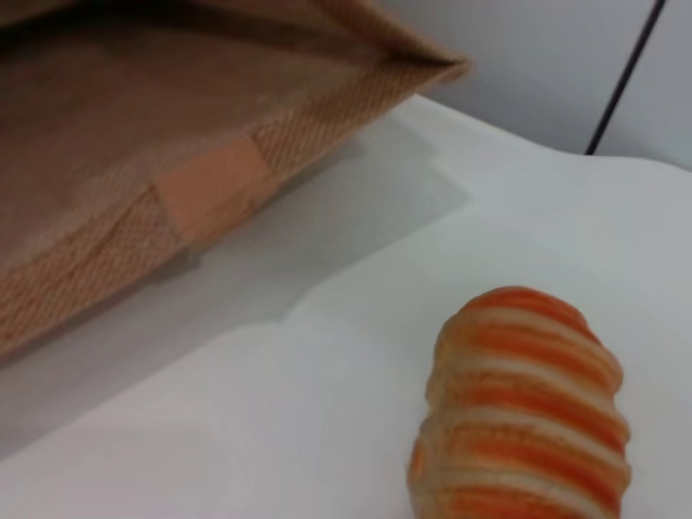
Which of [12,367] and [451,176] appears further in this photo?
[451,176]

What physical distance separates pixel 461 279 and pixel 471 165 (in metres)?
0.074

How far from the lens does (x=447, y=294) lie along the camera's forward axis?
0.866 ft

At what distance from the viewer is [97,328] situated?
24.7 cm

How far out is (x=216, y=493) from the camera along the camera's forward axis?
0.685 feet

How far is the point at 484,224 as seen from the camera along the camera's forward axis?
291 mm

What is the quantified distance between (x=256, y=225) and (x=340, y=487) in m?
0.120

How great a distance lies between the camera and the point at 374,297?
261 mm

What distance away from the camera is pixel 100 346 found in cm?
24.1

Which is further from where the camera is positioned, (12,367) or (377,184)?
(377,184)

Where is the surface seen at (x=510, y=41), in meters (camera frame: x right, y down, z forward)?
(0.079, -0.110, 0.331)

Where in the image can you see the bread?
[524, 423]

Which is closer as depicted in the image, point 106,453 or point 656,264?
point 106,453

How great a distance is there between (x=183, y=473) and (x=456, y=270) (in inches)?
5.18

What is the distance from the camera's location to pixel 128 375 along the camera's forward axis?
0.234 metres

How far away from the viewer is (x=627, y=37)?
11.77 inches

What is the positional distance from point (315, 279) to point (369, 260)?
25 millimetres

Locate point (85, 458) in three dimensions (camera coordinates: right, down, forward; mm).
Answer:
(-87, 64, 215)
